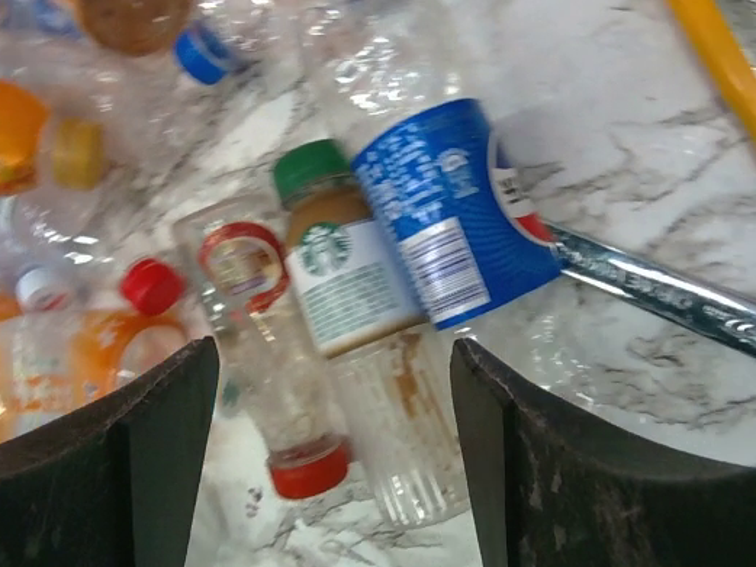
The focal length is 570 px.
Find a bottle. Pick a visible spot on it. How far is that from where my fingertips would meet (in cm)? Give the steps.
Where the fingertips would meet: pixel (331, 354), depth ≈ 14.9 cm
Bottle: pixel (376, 340), depth ≈ 23.6 cm
Ahead = object depth - fingertip depth = 23.6 - 14.9 = 8.7 cm
Right of the fingertips ≈ 1.5 cm
Down from the fingertips ≈ 0.5 cm
Total distance = √(ahead² + right² + down²) = √(8.7² + 1.5² + 0.5²) = 8.8 cm
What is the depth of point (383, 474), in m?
0.241
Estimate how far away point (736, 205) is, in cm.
20.8
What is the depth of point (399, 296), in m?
0.238
